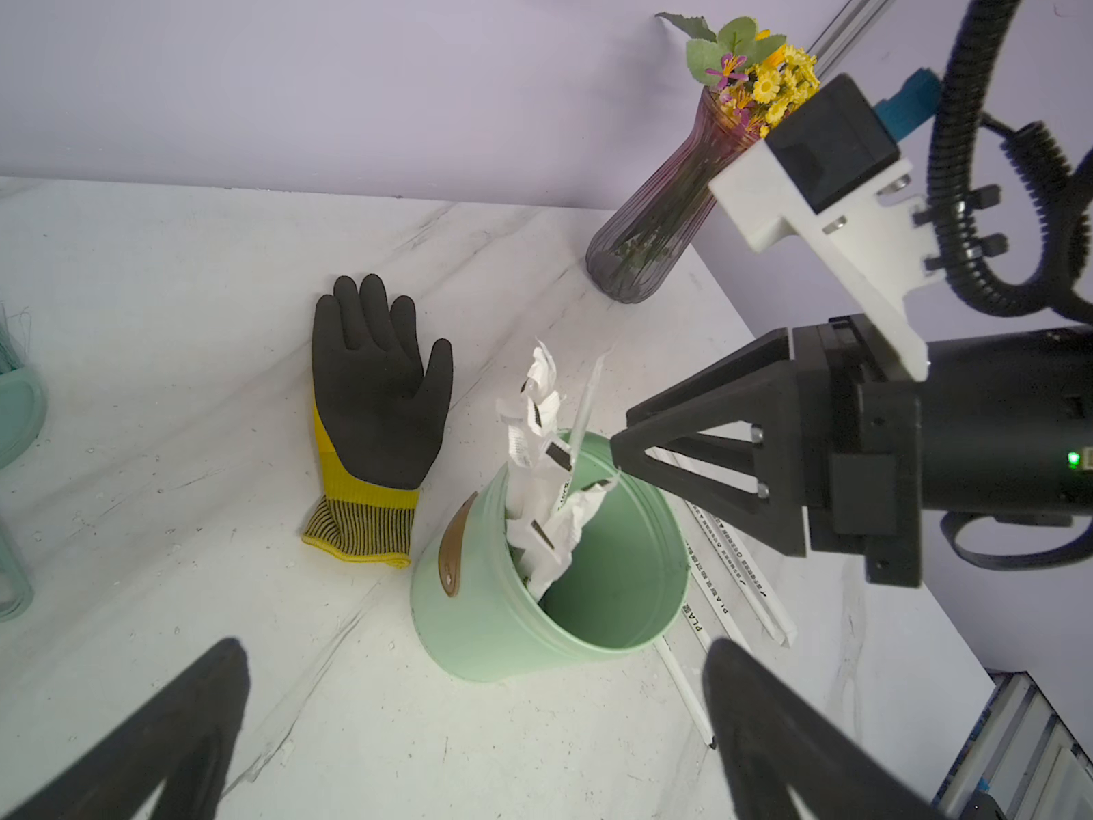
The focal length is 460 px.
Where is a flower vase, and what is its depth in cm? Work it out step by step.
Location: (636, 249)
Edge pixels: (646, 182), (701, 223)
Apparent span = √((701 − 646)² + (223 − 182)²) = 69 px
Physical span ≈ 7.5 cm
Distance from the camera = focal length × physical span ÷ apparent span = 460 × 7.5 ÷ 69 = 50.0 cm
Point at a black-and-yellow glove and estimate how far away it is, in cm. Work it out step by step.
Location: (380, 402)
Edge pixels: (368, 561), (386, 294)
Apparent span = √((386 − 368)² + (561 − 294)²) = 268 px
Physical span ≈ 22.1 cm
Distance from the camera = focal length × physical span ÷ apparent span = 460 × 22.1 ÷ 268 = 37.9 cm
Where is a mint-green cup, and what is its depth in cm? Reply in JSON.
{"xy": [490, 636], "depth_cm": 23.2}
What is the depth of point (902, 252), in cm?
15.0
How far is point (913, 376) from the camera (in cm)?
15.0
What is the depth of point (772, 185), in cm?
15.4
